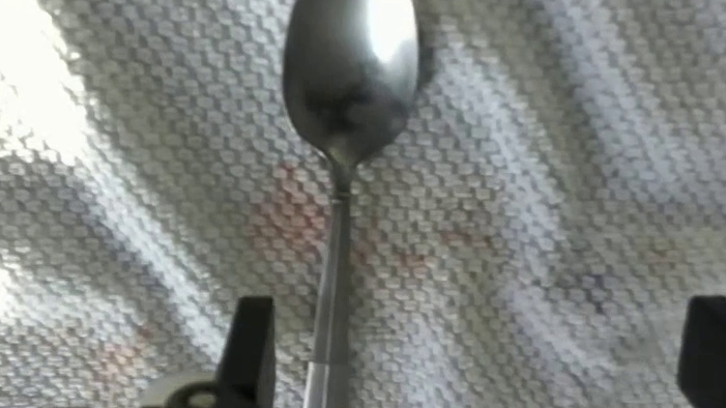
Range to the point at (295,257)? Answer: 21.4 centimetres.
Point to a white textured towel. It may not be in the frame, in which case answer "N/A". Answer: (551,200)
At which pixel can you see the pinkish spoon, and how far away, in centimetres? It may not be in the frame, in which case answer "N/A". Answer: N/A
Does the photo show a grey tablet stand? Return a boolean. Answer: False
